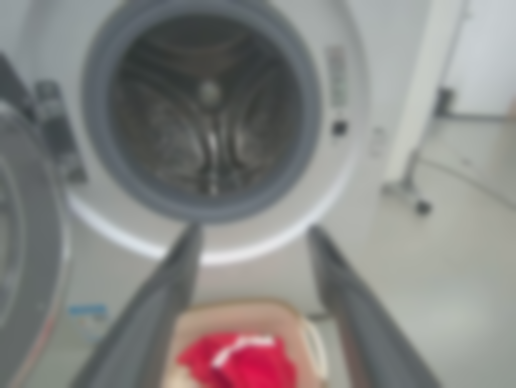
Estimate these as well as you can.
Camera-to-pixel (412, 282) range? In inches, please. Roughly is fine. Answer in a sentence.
Pixel (412, 282) sits 29 in from the camera.
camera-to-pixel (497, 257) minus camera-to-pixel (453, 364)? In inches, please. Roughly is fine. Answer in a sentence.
The distance from the camera to pixel (497, 257) exceeds that to pixel (453, 364) by 12 in.
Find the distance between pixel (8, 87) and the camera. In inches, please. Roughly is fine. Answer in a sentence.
The estimated depth of pixel (8, 87) from the camera is 10 in.
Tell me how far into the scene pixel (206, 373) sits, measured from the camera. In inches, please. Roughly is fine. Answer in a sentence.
From where the picture was taken, pixel (206, 373) is about 16 in away.
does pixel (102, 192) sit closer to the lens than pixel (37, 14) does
no
